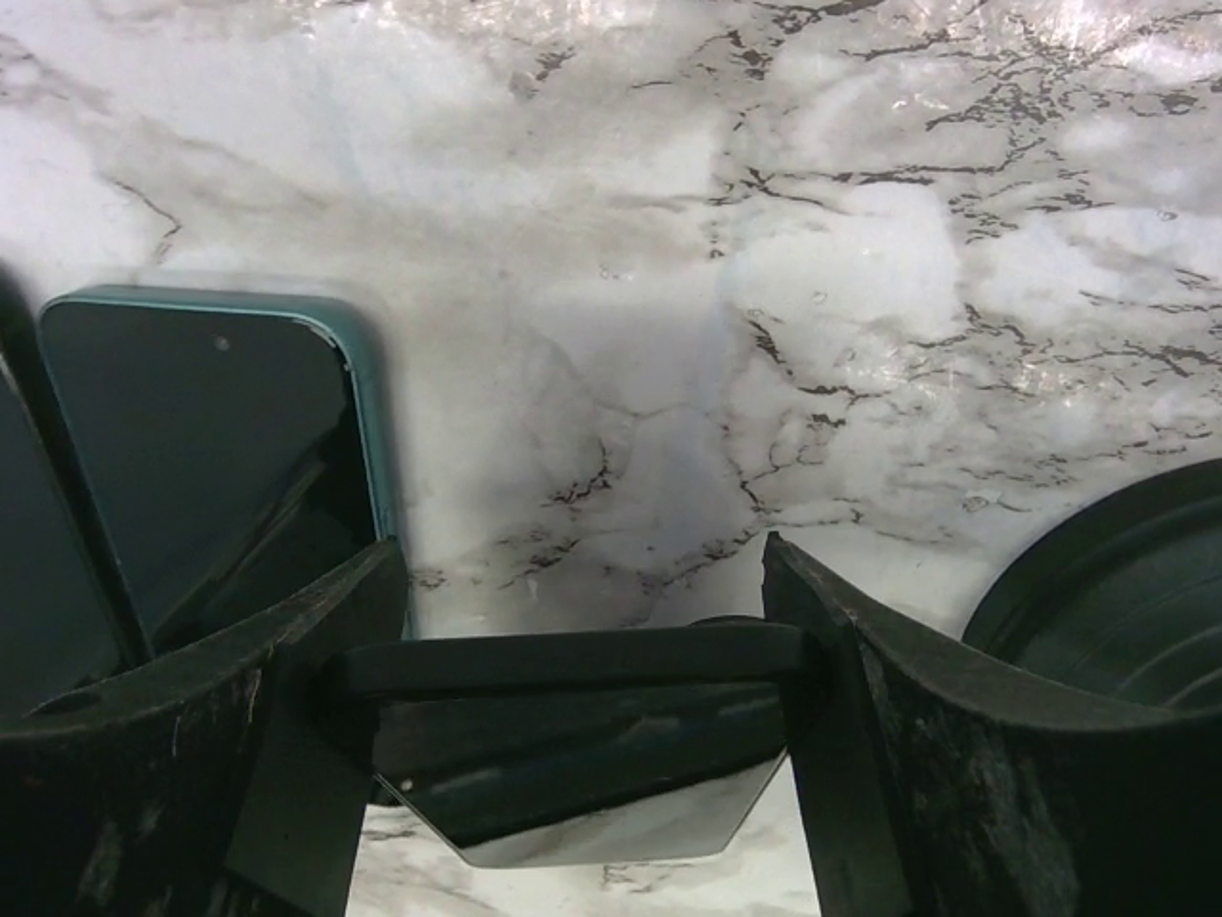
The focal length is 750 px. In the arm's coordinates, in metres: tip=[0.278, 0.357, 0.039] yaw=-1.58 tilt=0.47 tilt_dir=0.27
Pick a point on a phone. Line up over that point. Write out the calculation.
Phone: at (214, 449)
Spot straight below the gripper: (585, 561)
Error right in the image ≈ -0.083 m
Error up in the image ≈ 0.016 m
Image right, in the arm's axes = (cos(yaw), sin(yaw)) = (cos(-1.58), sin(-1.58)) = (-0.009, -1.000)
Image up, in the arm's axes = (-sin(yaw), cos(yaw)) = (1.000, -0.009)
Move = error right × image right + error up × image up = -0.083 × (-0.009, -1.000) + 0.016 × (1.000, -0.009) = (0.017, 0.083) m
Goal = tip + move = (0.278, 0.357) + (0.017, 0.083) = (0.295, 0.440) m
Length of the move = √(0.017² + 0.083²) = 0.085 m
Lined up before the move (within 0.02 m)? 0.085 ≥ 0.02, so no
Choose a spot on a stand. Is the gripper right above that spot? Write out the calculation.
Stand: at (1108, 595)
Spot straight below the gripper: (585, 561)
Error right in the image ≈ 0.104 m
Error up in the image ≈ -0.008 m
Image right, in the arm's axes = (cos(yaw), sin(yaw)) = (cos(-1.58), sin(-1.58)) = (-0.009, -1.000)
Image up, in the arm's axes = (-sin(yaw), cos(yaw)) = (1.000, -0.009)
Move = error right × image right + error up × image up = 0.104 × (-0.009, -1.000) + (-0.008) × (1.000, -0.009) = (-0.009, -0.104) m
Goal = tip + move = (0.278, 0.357) + (-0.009, -0.104) = (0.269, 0.253) m
Length of the move = √((-0.009)² + (-0.104)²) = 0.104 m
Lined up (within 0.02 m)? 0.104 ≥ 0.02, so no
